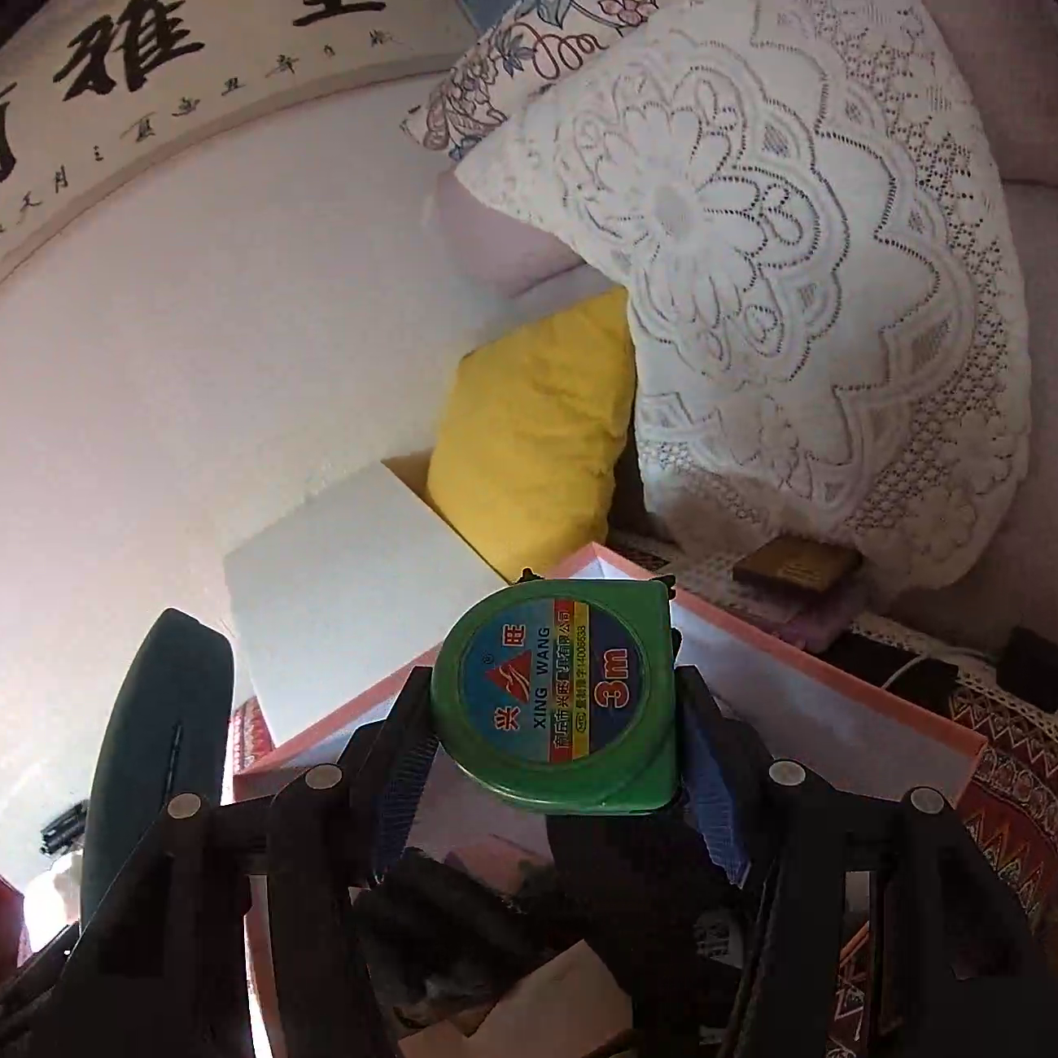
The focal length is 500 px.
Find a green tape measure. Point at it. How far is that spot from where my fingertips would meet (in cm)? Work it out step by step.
Where the fingertips would meet: pixel (560, 690), depth ≈ 12.9 cm
Green tape measure: pixel (555, 677), depth ≈ 10.5 cm
Ahead = object depth - fingertip depth = 10.5 - 12.9 = -2.4 cm
Right of the fingertips ≈ -0.1 cm
Down from the fingertips ≈ -1.0 cm
Straight-line distance = √(ahead² + right² + down²) = √((-2.4)² + (-0.1)² + (-1.0)²) = 2.6 cm
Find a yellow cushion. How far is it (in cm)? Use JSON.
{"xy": [536, 413], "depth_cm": 55.1}
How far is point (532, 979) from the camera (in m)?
0.17
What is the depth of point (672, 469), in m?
0.54
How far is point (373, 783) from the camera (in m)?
0.07
